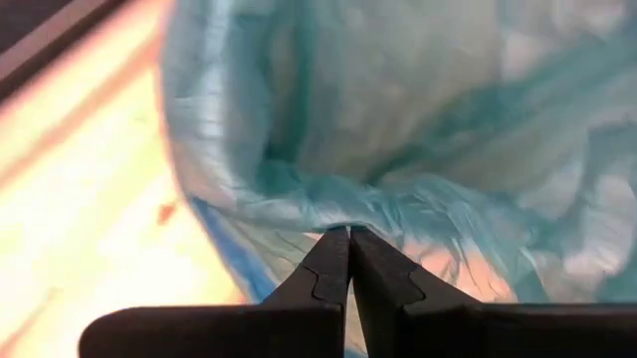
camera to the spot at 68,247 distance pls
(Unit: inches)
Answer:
In camera coordinates, the spot at 68,247 has a depth of 13 in.
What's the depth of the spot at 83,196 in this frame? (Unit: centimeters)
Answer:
The estimated depth of the spot at 83,196 from the camera is 35 cm.
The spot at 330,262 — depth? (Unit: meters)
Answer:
From the viewpoint of this photo, the spot at 330,262 is 0.07 m away.
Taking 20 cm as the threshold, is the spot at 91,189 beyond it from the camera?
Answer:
Yes.
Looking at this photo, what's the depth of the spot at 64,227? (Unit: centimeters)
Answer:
The spot at 64,227 sits 34 cm from the camera.
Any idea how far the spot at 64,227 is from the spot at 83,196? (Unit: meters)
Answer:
The spot at 64,227 and the spot at 83,196 sit about 0.04 m from each other.
